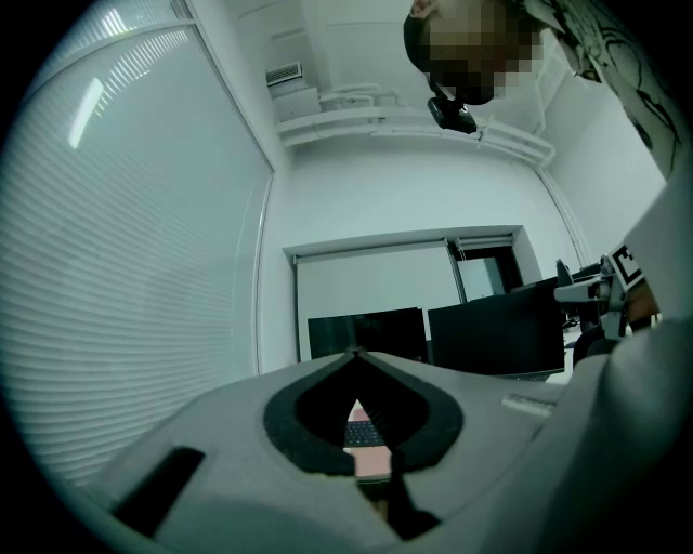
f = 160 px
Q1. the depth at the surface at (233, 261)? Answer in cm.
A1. Around 69.9 centimeters.

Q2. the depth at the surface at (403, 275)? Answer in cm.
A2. Around 118.6 centimeters.

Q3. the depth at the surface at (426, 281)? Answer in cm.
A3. Around 115.9 centimeters.

